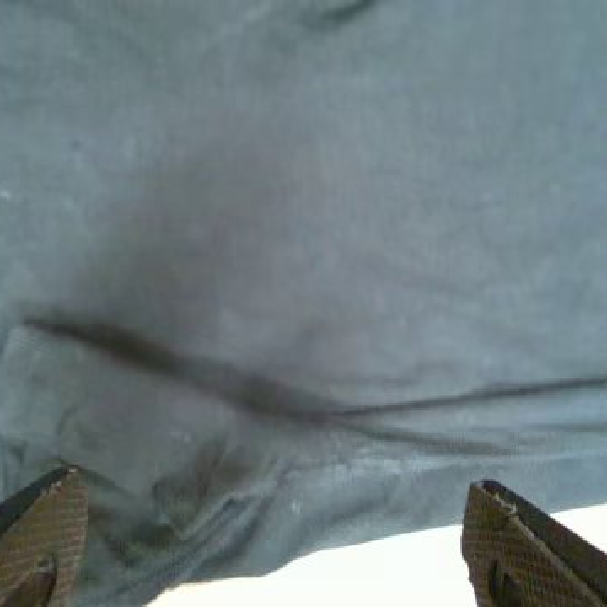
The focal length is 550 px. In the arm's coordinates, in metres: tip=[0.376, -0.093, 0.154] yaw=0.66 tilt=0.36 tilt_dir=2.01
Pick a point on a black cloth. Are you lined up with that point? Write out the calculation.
Black cloth: pixel (346, 255)
Going straight down, the gripper lands at: (246, 341)
Error right in the image ≈ 0.046 m
Error up in the image ≈ 0.040 m
Image right, in the arm's axes = (cos(yaw), sin(yaw)) = (cos(0.66), sin(0.66)) = (0.790, 0.613)
Image up, in the arm's axes = (-sin(yaw), cos(yaw)) = (-0.613, 0.790)
Move = error right × image right + error up × image up = 0.046 × (0.790, 0.613) + 0.040 × (-0.613, 0.790) = (0.012, 0.060) m
Target = tip + move = (0.376, -0.093) + (0.012, 0.060) = (0.388, -0.033) m
Distance to move = √(0.012² + 0.060²) = 0.061 m
Lined up (within 0.02 m)? 0.061 ≥ 0.02, so no
